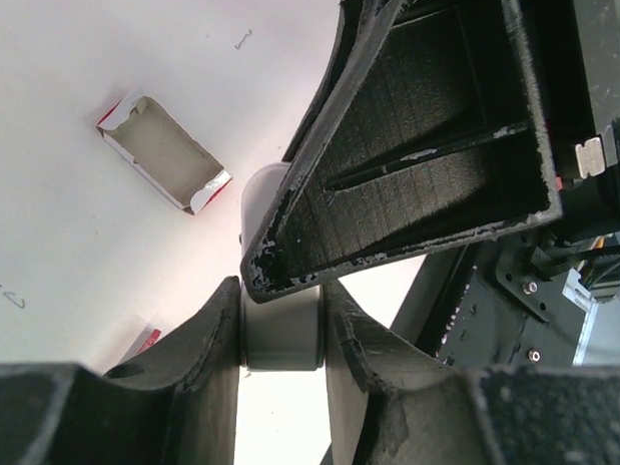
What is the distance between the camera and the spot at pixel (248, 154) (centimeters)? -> 29 centimeters
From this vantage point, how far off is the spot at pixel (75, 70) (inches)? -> 10 inches
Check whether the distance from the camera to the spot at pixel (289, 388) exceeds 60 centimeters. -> no
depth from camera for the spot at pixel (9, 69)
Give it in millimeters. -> 245 millimeters
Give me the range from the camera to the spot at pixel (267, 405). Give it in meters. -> 0.26 meters
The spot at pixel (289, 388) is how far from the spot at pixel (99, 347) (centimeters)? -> 11 centimeters
